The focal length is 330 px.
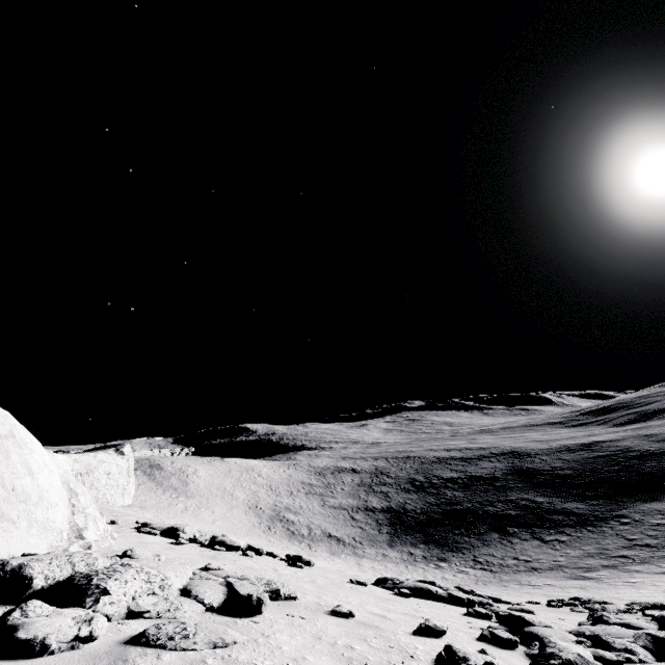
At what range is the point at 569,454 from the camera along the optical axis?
7406 centimetres

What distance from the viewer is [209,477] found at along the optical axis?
2665 inches

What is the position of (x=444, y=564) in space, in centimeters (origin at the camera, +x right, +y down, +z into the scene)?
(1367, 2842, 4069)

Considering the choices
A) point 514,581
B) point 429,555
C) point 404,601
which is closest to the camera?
point 404,601

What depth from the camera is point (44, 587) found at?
430cm

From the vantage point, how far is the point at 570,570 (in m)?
31.0

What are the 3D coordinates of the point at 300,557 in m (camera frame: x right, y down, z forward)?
(-1.47, 10.41, 15.38)

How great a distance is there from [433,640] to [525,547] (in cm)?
4622

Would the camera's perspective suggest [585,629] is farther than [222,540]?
No

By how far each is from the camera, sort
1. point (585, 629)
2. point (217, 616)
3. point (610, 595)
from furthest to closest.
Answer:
1. point (610, 595)
2. point (585, 629)
3. point (217, 616)

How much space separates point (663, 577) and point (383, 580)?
27.5 m

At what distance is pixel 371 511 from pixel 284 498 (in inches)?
686

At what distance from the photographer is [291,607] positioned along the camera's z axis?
20.1 feet

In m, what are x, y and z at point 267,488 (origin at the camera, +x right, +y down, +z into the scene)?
(-13.77, 33.16, 70.50)

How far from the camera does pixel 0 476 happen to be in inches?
267

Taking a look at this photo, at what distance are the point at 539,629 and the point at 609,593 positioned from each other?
2570 cm

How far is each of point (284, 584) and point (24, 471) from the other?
21.0 feet

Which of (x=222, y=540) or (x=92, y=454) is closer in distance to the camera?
(x=222, y=540)

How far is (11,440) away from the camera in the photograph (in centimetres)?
781

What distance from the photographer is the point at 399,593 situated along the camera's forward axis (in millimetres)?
10523

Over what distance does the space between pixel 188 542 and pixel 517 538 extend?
46.0 meters

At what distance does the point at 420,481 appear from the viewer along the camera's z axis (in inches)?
2995

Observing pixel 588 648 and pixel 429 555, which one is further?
pixel 429 555
